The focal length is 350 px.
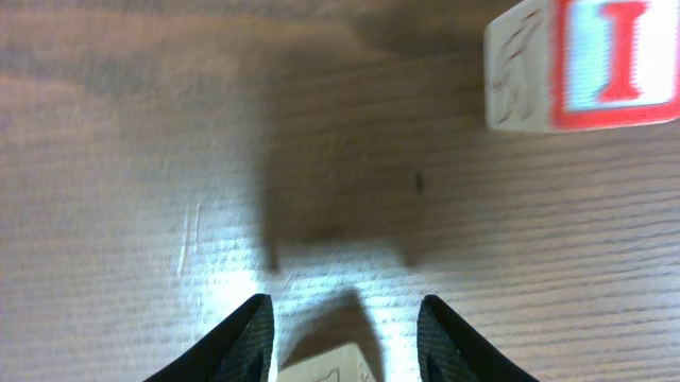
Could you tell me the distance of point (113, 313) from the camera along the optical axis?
0.367ft

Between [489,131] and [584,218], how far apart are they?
0.141 ft

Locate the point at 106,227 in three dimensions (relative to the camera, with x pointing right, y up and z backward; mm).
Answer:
(-73, -11, -106)

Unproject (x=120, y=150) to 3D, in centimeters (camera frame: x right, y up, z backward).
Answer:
(-6.6, 1.2, -10.1)

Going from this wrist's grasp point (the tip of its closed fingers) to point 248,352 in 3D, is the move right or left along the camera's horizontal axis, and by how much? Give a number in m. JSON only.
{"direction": "left", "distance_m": 0.019}

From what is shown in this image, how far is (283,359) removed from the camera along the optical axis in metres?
0.12

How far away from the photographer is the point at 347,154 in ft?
0.34

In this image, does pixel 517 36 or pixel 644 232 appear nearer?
pixel 517 36

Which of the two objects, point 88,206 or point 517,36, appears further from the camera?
point 88,206

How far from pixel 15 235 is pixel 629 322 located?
202 mm

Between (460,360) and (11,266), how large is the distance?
5.29 inches

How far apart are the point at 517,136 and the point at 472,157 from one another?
0.01 metres

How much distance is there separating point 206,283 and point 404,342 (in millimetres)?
68

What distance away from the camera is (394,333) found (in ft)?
0.38

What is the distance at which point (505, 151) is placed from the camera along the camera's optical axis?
10.4cm

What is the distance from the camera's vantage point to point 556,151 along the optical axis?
0.10 m

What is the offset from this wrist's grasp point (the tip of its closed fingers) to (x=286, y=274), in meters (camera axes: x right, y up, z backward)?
(-0.017, 0.007, -0.015)

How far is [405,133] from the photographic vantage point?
10.2 centimetres

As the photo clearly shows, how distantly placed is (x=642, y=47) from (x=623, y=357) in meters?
0.11

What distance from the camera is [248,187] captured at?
10.4cm

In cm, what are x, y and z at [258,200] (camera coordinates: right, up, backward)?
(-2.6, -0.3, -10.5)

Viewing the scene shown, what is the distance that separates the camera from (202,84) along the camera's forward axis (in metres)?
0.10

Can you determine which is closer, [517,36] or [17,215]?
[517,36]

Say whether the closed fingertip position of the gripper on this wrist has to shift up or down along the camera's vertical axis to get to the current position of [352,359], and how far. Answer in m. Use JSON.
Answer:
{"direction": "down", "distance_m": 0.024}

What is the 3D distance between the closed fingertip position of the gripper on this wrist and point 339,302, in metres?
0.02
